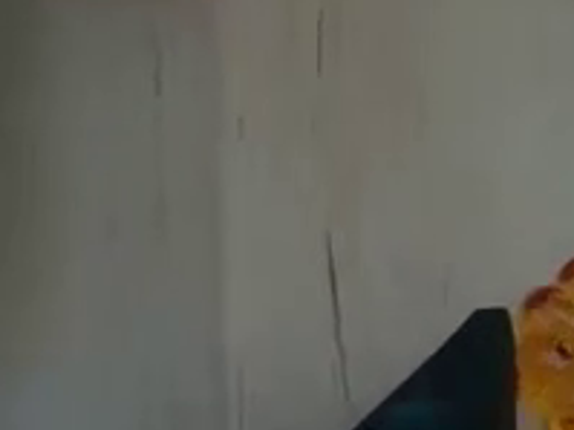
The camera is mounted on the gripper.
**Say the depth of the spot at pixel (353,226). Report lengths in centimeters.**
Maybe 12.9cm.

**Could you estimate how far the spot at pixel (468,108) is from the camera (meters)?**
Roughly 0.137m from the viewpoint.

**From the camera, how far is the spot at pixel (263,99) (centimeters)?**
13.6cm, roughly.

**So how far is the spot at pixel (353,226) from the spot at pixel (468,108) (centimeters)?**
It's about 2.6cm.

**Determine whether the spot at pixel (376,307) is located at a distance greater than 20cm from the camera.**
No

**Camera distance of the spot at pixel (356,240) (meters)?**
0.128m.

